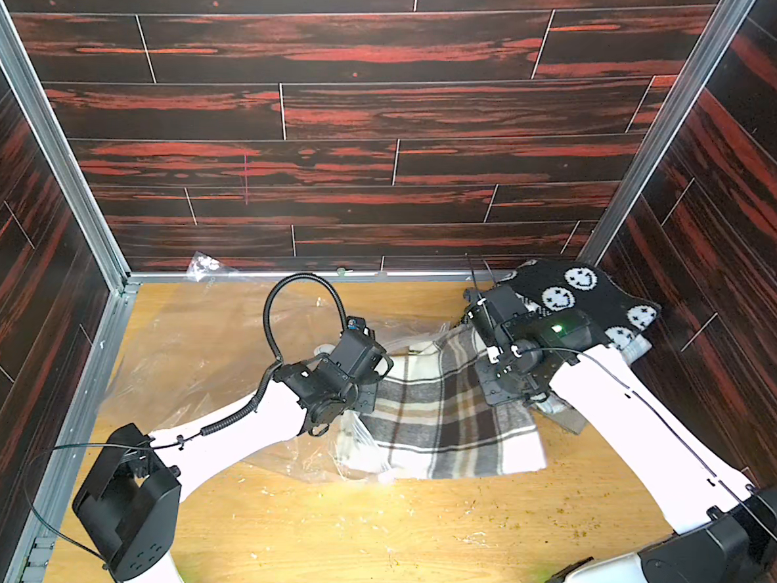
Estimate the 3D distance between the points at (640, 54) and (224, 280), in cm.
95.8
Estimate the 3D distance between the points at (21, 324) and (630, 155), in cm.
123.4
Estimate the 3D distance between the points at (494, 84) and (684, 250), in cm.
46.8
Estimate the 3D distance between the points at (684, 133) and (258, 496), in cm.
104.5
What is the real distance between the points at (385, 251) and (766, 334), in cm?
73.6
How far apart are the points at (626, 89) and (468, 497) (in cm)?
79.8
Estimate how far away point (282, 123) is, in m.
0.921
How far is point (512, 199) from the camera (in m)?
1.073
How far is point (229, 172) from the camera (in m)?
1.008
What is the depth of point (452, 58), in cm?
83.2
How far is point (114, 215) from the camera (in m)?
1.116
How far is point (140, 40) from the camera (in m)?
0.812
